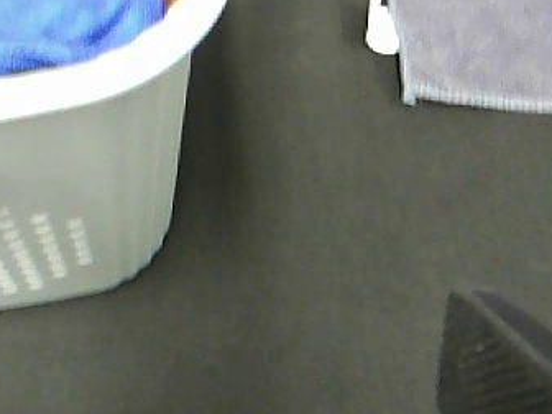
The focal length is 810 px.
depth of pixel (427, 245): 37.9 centimeters.
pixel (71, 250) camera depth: 28.2 centimeters.
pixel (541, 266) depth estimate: 38.3 centimeters.
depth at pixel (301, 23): 41.7 centimeters.
